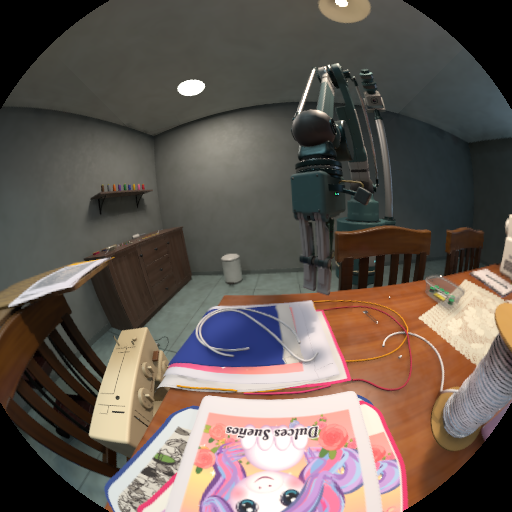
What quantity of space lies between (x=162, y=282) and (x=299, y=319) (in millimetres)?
1972

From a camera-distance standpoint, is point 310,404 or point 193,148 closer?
point 310,404

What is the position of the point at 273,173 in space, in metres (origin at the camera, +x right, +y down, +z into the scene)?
(0.232, -1.093, 2.174)

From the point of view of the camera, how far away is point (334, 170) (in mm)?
251

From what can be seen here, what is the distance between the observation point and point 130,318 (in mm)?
1343

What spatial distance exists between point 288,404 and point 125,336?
47.9 centimetres

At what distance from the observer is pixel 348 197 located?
6.929 feet

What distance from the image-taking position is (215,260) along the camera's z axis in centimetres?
269.3

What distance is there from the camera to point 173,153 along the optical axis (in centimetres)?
224.1

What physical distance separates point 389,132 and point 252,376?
3.18 meters

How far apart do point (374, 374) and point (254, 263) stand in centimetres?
242.0

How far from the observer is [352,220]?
0.82 metres

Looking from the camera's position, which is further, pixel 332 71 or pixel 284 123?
pixel 284 123

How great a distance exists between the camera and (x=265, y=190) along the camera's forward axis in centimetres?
226.3

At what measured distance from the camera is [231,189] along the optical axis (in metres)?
2.32

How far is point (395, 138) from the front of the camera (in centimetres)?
166.1

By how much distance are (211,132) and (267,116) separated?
828mm

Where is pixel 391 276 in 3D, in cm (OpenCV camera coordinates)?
(50.5, 7.6, 52.6)

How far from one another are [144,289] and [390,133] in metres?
3.87

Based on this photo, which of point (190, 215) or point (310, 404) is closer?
point (310, 404)

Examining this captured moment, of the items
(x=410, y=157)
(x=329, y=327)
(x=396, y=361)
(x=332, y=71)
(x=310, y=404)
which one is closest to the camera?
(x=310, y=404)

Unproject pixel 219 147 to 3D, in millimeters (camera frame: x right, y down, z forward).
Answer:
(-514, -1527, 2145)

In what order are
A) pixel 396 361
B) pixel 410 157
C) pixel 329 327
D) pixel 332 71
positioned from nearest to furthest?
pixel 396 361, pixel 329 327, pixel 332 71, pixel 410 157
